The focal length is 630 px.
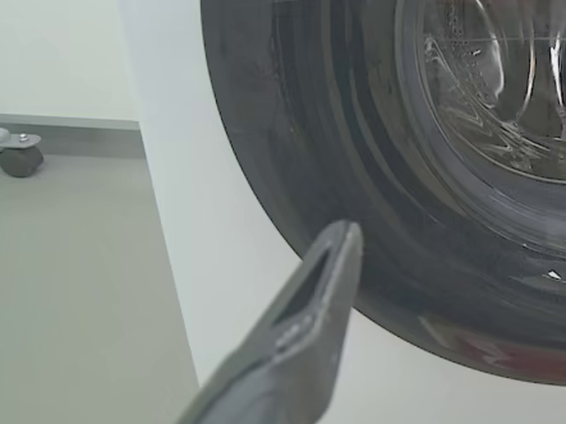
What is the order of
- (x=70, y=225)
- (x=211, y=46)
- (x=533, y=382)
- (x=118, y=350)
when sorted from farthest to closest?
(x=70, y=225), (x=118, y=350), (x=533, y=382), (x=211, y=46)

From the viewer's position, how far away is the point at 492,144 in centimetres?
38.5

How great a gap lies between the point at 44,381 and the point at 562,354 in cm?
59.4

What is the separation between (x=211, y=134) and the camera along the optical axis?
1.232 feet

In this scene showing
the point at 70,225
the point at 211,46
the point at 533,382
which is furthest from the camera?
the point at 70,225

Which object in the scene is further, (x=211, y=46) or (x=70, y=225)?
(x=70, y=225)

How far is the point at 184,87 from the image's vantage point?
1.192ft

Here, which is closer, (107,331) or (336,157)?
(336,157)

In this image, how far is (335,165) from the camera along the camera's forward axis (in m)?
0.36

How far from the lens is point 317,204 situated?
14.63 inches

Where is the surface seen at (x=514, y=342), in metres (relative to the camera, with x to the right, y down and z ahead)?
(0.151, 0.090, 0.404)

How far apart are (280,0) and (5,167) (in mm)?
1005

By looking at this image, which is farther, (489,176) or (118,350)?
(118,350)

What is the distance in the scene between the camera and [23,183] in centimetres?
115.8

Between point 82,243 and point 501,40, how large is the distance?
77.7 centimetres

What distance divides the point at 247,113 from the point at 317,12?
0.07 m

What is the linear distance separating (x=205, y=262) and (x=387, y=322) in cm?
12.2

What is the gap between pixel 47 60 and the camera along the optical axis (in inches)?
47.84

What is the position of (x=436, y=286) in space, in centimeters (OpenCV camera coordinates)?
(9.5, 4.9, 39.4)

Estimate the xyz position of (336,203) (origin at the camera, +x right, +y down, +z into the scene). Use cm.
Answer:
(3.0, -0.4, 37.0)

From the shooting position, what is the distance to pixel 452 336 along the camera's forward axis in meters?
0.41

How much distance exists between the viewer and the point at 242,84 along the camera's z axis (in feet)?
1.10

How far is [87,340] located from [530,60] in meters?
0.65
